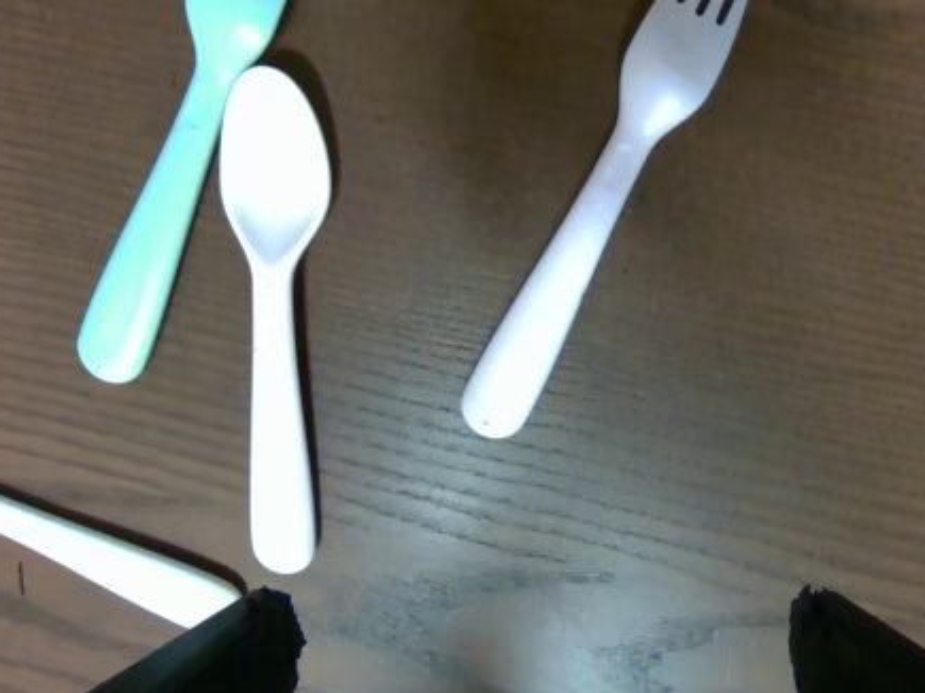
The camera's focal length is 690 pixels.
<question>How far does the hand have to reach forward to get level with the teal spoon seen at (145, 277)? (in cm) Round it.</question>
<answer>I'd say 13 centimetres.</answer>
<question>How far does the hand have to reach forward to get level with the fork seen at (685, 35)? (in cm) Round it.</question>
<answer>I'd say 14 centimetres.</answer>
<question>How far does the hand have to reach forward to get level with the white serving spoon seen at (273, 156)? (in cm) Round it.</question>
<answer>I'd say 14 centimetres.</answer>
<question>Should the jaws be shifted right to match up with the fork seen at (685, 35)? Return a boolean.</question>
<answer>True</answer>
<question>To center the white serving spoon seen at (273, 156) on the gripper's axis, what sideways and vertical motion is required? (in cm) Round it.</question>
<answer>Move 8 centimetres left and 4 centimetres up.</answer>
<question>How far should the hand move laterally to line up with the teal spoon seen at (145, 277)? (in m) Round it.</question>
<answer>That's 0.12 metres left.</answer>
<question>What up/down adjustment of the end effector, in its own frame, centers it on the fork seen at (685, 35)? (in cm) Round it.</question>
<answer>Move 8 centimetres up.</answer>
